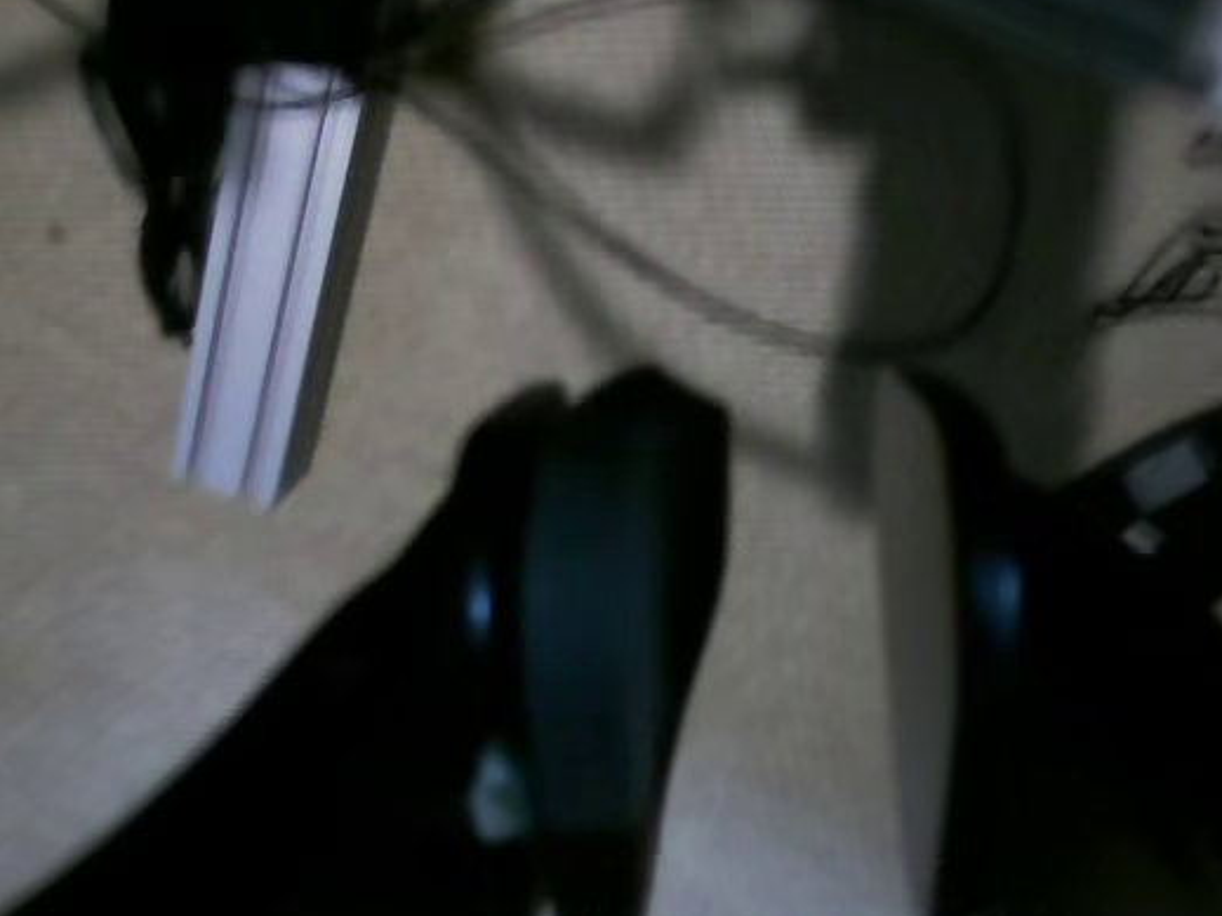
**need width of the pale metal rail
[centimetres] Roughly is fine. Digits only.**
6

